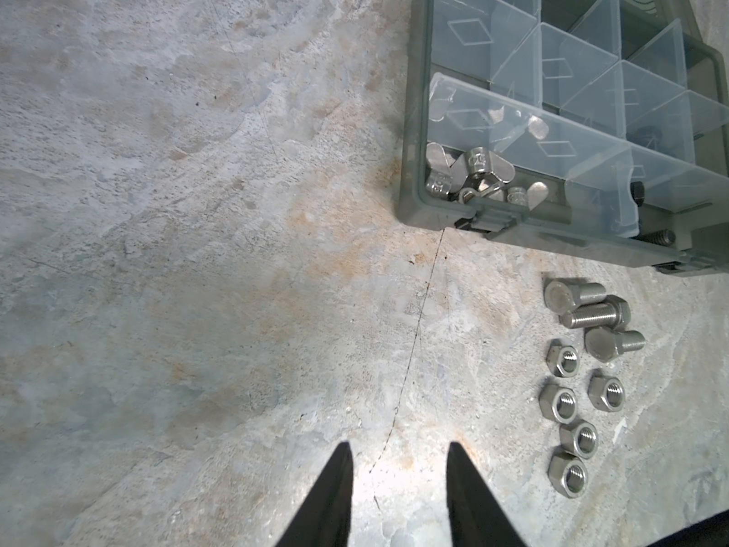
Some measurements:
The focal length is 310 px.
What side-to-side motion aligns the claw with the leading nut at pixel (558, 409), in cm? Answer: The left-right offset of the leading nut at pixel (558, 409) with respect to the end effector is 12.2 cm to the right.
In the picture from the camera on the wrist, what's the up/down difference between the gripped nut at pixel (567, 473) and the gripper's direction line, in cm? Answer: In the eye-in-hand camera, the up/down gap between the gripper's aim and the gripped nut at pixel (567, 473) is 13.0 cm down.
Gripper needs to go left or right to reach the gripped nut at pixel (567, 473)? Answer: Compared with the jaws, the gripped nut at pixel (567, 473) is off to the right.
Going 20 cm along the direction the fingers point: short of the gripped nut at pixel (567, 473) still? True or false? Answer: false
how far forward must the claw go to be level with the silver screw at pixel (610, 314)
Report lengths in cm. Answer: Along where the gripper points, the separation between its tips and the silver screw at pixel (610, 314) is 14.0 cm.
